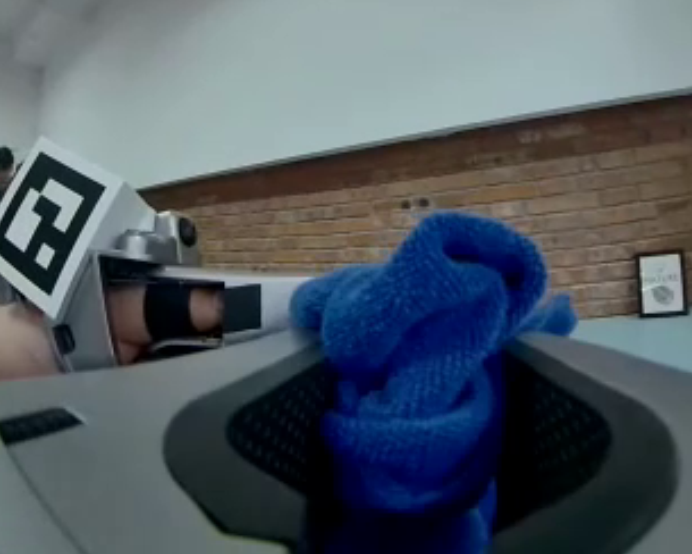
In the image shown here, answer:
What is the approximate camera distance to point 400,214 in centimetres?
121.5

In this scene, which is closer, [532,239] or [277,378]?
[277,378]

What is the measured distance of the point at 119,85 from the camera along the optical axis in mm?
1943

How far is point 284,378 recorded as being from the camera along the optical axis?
0.087m

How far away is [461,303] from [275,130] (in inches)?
53.06

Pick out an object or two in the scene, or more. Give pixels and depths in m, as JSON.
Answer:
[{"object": "bunched blue cloth", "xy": [420, 366], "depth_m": 0.090}]

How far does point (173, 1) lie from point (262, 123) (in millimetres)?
1191

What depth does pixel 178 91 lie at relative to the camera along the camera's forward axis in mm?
1579

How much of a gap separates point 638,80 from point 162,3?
2.487m

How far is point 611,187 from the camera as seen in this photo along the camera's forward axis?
0.821m

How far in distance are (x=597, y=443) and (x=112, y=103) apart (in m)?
2.805

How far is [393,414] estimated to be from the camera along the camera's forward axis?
0.301 feet

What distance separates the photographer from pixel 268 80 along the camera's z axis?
1.245 m

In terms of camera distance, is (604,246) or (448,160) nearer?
(604,246)

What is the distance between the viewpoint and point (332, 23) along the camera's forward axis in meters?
1.043

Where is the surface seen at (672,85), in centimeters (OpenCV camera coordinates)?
(86.9, -45.3, 55.2)

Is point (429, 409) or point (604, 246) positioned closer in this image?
point (429, 409)

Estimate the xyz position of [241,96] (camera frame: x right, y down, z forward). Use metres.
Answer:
(-0.480, -0.734, 1.339)
